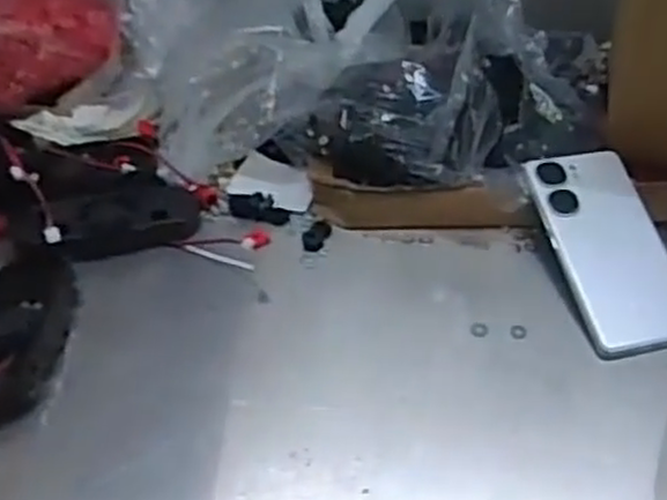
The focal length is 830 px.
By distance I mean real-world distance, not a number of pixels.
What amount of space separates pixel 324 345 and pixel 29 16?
1.277ft

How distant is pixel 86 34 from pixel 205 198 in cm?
17.9

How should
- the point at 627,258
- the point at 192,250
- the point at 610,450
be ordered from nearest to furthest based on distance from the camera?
1. the point at 610,450
2. the point at 627,258
3. the point at 192,250

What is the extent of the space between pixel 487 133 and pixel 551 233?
0.082 m

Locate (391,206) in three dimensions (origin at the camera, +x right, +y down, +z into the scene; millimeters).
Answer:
(43, -31, 596)

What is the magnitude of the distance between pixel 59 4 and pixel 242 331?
13.92 inches

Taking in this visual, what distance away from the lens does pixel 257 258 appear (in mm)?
594

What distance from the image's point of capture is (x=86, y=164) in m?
0.655

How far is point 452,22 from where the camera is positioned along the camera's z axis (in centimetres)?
66.4

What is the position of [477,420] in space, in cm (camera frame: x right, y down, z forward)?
(8.4, 9.9, 47.1)

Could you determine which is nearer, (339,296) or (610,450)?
(610,450)

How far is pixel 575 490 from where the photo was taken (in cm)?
43.4

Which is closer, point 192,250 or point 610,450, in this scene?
point 610,450

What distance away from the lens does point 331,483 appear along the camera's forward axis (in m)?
0.449

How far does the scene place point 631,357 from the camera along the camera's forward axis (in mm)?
506

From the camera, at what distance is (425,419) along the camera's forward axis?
0.474 m

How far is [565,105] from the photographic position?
657 mm

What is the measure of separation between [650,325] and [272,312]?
241 mm

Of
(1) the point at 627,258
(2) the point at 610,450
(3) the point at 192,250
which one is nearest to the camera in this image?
(2) the point at 610,450

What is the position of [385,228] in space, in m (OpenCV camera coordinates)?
(0.039, -0.016, 0.603)

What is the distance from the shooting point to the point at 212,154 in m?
0.665

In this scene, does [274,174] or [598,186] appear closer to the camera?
[598,186]

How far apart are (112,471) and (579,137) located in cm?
40.7
